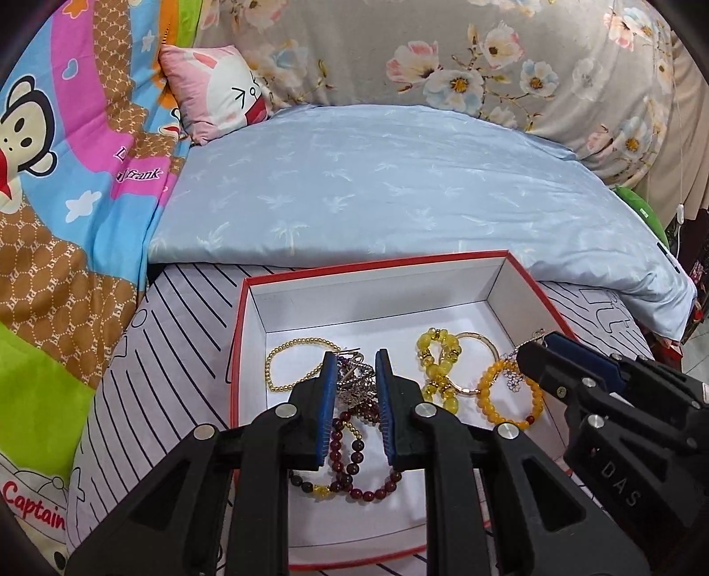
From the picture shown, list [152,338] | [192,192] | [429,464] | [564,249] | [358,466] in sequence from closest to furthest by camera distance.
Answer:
[429,464]
[358,466]
[152,338]
[564,249]
[192,192]

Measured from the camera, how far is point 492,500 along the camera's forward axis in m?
0.050

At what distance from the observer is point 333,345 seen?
0.217 metres

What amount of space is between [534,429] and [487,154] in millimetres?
632

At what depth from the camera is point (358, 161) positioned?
1.421 feet

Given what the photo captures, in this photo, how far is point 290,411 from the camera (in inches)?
3.00

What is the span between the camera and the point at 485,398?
0.180 m

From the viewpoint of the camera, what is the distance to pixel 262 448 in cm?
6.0

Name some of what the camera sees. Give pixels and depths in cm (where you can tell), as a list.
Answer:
- dark red bead bracelet (355, 461)
- silvery chain (352, 381)
- monkey blanket (53, 177)
- thin gold bead bracelet (288, 363)
- red box (523, 284): 20.5 cm

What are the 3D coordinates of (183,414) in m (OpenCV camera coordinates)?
(-0.133, 0.098, 0.165)

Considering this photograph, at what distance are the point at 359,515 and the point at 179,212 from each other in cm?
39.3

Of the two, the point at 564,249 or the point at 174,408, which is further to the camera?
the point at 564,249

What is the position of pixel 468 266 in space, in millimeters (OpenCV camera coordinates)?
(98, -18, 222)

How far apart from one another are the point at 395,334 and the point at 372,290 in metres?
0.046

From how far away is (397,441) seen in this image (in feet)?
0.225

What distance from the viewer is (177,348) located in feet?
0.678

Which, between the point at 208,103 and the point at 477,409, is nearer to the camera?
the point at 477,409

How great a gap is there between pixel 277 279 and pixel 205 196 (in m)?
0.251
